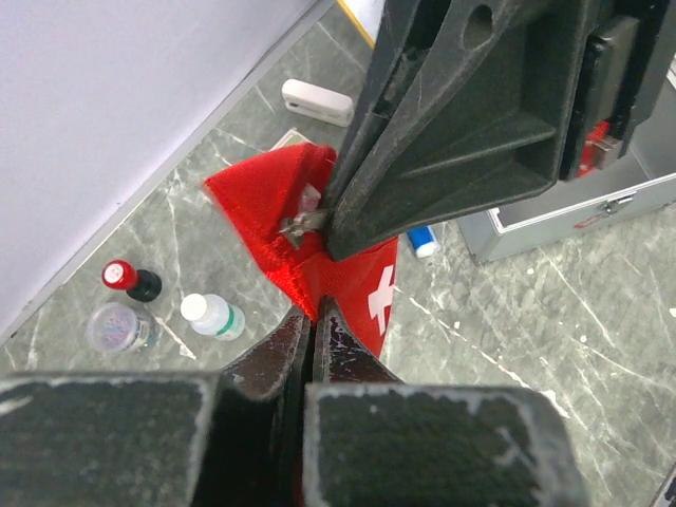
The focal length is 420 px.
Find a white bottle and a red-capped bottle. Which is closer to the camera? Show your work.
White bottle: at (212, 317), depth ≈ 44.9 cm
Red-capped bottle: at (142, 284), depth ≈ 52.7 cm
Depths: 44.9 < 52.7
Closer to the camera: white bottle
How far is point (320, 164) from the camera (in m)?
0.14
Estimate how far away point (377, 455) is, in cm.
3.2
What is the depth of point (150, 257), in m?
0.57
